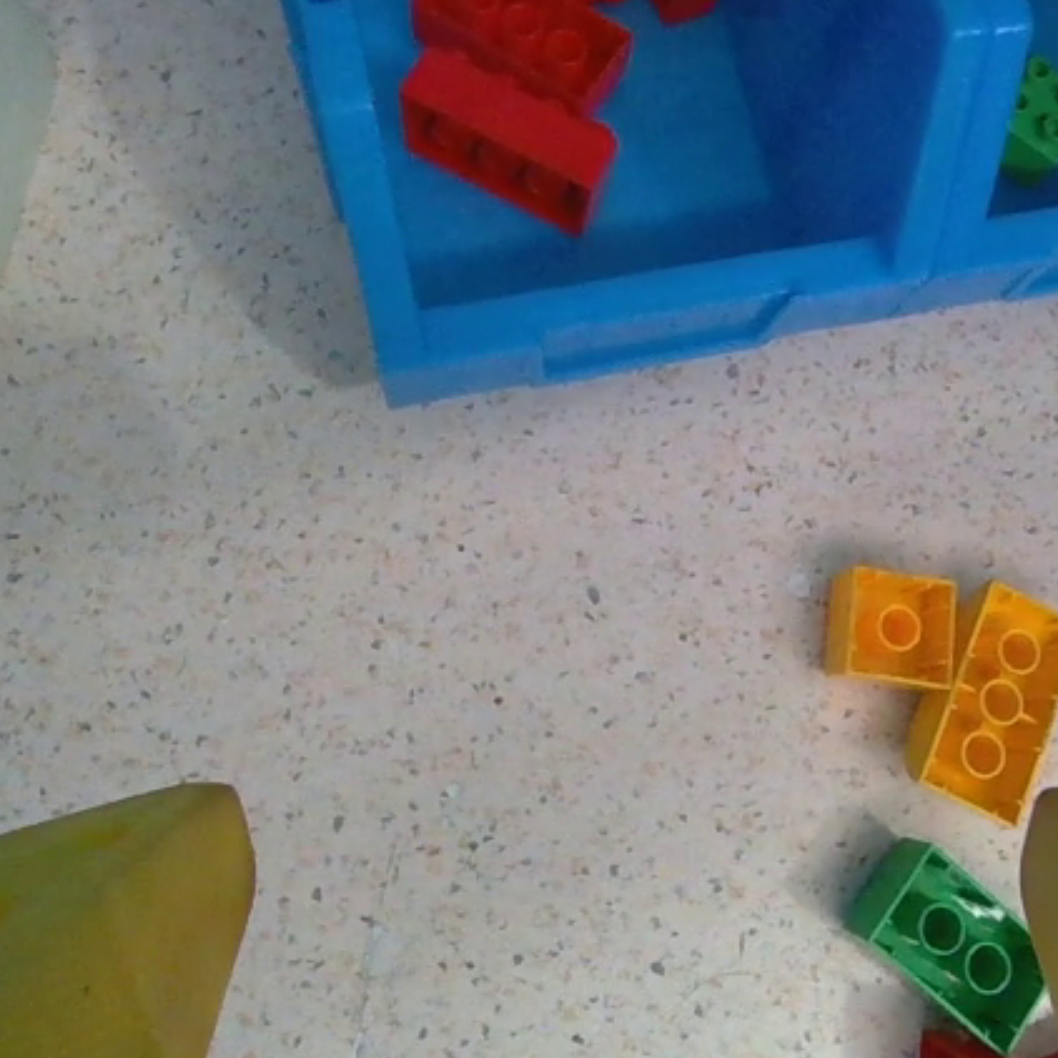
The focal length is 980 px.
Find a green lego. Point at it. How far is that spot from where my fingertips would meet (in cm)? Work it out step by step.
Where the fingertips would meet: pixel (632, 840), depth: about 9.3 cm
Green lego: pixel (923, 911), depth: about 26.2 cm
Forward = object depth - fingertip depth = 26.2 - 9.3 = 16.9 cm
Right of the fingertips: about 8.1 cm
Down from the fingertips: about 8.1 cm
Total distance = sqrt(forward^2 + right^2 + down^2) = sqrt(16.9^2 + 8.1^2 + 8.1^2) = 20.4 cm
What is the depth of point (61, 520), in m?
0.28
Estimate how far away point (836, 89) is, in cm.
27.8
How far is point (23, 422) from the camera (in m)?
0.28
